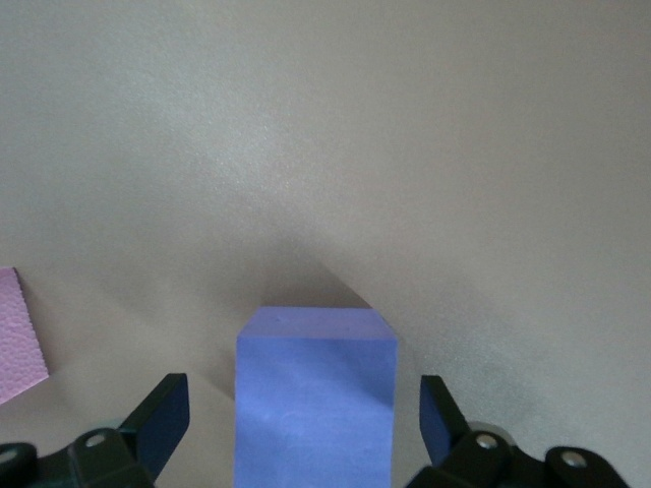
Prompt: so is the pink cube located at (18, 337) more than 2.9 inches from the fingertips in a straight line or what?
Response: yes

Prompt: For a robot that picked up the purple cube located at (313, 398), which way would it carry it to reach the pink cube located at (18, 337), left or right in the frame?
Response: left

